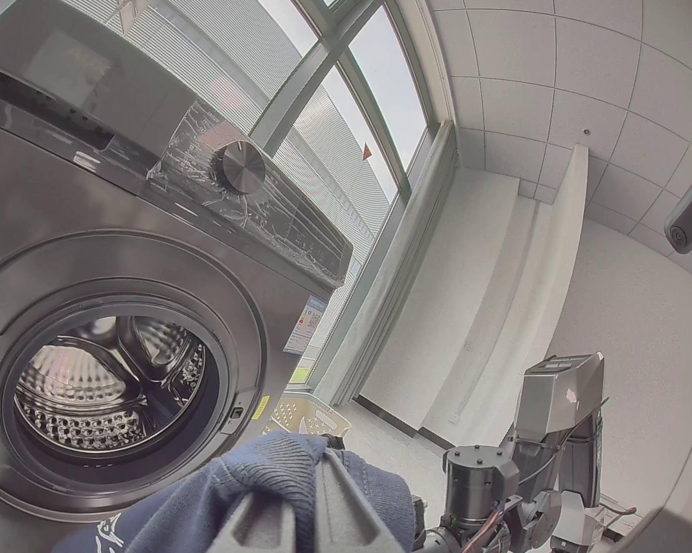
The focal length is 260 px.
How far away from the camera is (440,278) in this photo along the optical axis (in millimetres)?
2582

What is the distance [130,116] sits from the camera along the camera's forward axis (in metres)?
0.16

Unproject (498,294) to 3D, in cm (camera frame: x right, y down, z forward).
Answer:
(152.4, 14.5, 245.4)

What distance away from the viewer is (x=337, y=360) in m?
2.01

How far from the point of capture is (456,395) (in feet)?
7.58

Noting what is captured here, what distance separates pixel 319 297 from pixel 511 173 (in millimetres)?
2987

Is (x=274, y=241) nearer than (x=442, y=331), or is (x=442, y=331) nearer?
(x=274, y=241)

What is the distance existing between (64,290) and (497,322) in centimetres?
286.9

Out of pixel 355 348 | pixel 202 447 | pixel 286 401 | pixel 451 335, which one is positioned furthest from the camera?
pixel 451 335

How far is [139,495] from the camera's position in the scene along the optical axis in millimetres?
239

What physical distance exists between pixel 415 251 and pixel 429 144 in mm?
1049

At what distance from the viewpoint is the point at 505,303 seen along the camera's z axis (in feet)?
7.91

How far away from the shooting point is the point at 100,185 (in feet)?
0.52

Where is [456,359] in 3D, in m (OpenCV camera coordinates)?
(1.052, 0.742, 2.303)

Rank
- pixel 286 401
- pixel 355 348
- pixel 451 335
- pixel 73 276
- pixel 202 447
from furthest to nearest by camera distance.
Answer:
1. pixel 451 335
2. pixel 355 348
3. pixel 286 401
4. pixel 202 447
5. pixel 73 276

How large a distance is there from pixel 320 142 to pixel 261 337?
1.31 meters

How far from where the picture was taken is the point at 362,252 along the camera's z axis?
7.201 ft

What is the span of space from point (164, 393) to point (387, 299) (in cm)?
183.2

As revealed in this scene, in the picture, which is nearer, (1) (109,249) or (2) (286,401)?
(1) (109,249)

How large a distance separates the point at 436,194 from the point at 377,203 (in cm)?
70.6

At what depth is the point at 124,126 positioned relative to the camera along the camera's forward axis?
15.4 cm

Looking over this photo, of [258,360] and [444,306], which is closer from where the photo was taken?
[258,360]

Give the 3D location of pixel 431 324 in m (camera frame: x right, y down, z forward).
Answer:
(0.835, 0.445, 2.476)
